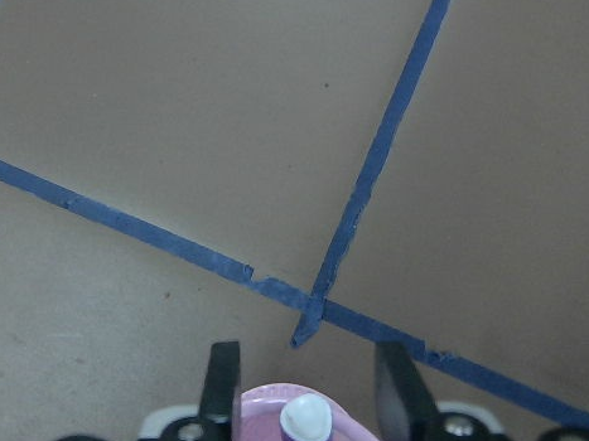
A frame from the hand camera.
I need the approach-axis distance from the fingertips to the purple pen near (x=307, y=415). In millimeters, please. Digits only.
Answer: 8
